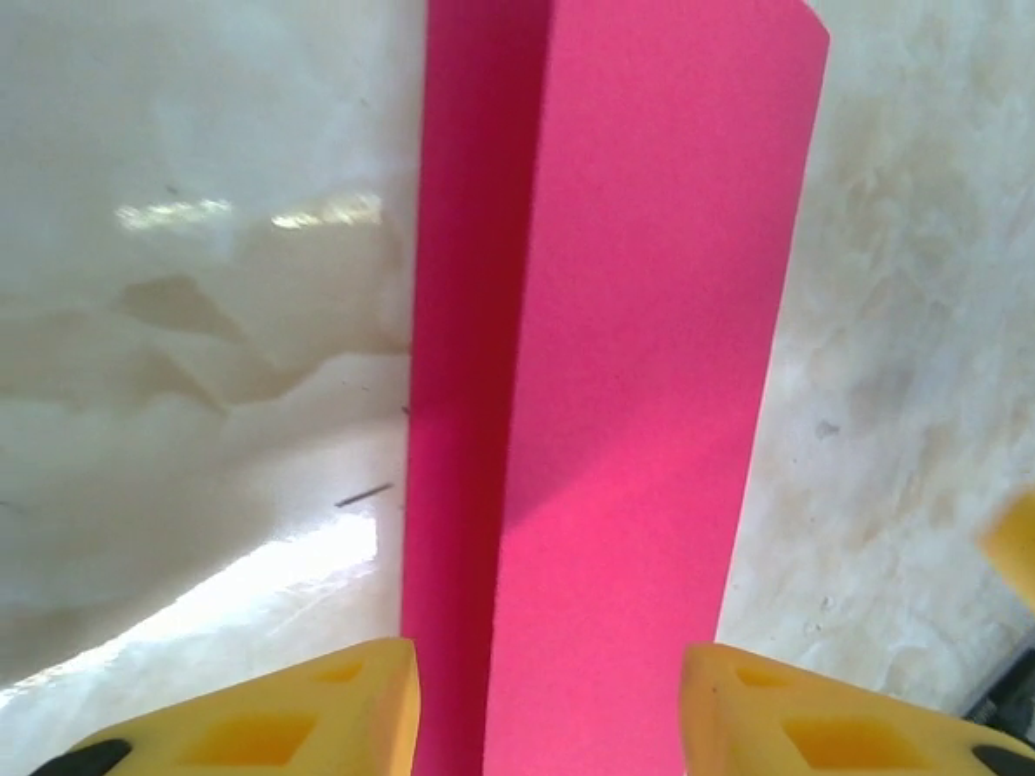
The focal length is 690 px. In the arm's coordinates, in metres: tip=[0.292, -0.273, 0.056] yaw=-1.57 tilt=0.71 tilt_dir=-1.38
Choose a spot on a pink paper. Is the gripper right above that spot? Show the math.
Pink paper: pixel (569, 531)
Where the gripper would land: (410, 561)
Gap right in the picture ≈ 0.029 m
Gap up in the picture ≈ 0.001 m
Picture right, in the arm's axes = (cos(yaw), sin(yaw)) = (cos(-1.57), sin(-1.57)) = (0.001, -1.000)
Picture up, in the arm's axes = (-sin(yaw), cos(yaw)) = (1.000, 0.001)
Move = gap right × picture right + gap up × picture up = 0.029 × (0.001, -1.000) + 0.001 × (1.000, 0.001) = (0.001, -0.029) m
New position = tip + move = (0.292, -0.273) + (0.001, -0.029) = (0.293, -0.302) m
Distance to move = √(0.001² + (-0.029)²) = 0.029 m
Lined up (within 0.02 m)? 0.029 ≥ 0.02, so no
